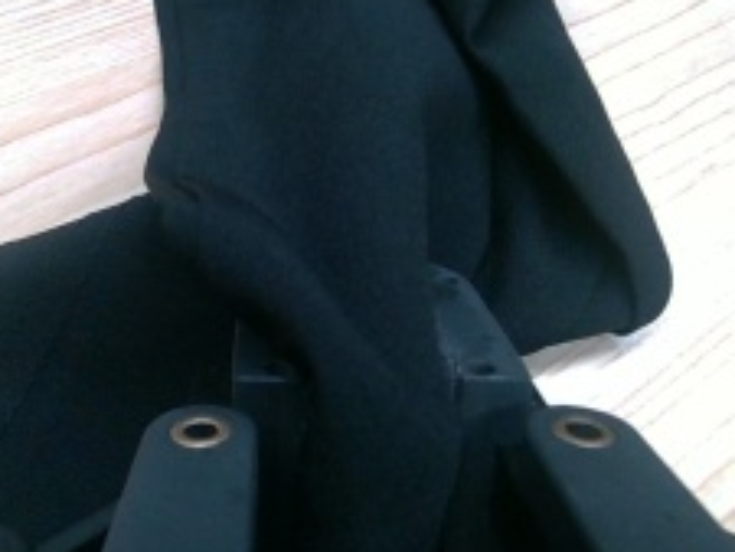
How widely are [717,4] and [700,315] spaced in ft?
0.288

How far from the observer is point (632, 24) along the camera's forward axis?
0.173 metres

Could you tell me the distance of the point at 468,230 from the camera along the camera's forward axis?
135 mm

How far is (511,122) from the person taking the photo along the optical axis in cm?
15.3

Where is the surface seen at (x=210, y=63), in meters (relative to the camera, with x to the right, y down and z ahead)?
(-0.032, -0.043, 0.142)

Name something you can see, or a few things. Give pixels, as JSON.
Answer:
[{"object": "black fabric", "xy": [321, 99]}]

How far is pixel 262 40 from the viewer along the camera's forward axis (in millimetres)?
151

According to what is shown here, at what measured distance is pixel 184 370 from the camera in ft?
0.319

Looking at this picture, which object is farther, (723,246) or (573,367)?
(723,246)

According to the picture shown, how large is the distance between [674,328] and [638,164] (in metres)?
0.033

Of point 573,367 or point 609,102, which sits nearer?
point 573,367

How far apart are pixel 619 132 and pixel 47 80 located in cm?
11.7

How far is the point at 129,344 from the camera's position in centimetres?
9.7

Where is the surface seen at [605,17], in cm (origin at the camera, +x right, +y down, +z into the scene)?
(5.5, -6.0, 17.4)

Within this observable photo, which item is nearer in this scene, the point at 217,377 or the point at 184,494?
the point at 184,494

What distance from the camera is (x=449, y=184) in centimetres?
14.2

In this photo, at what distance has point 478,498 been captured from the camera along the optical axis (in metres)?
0.084
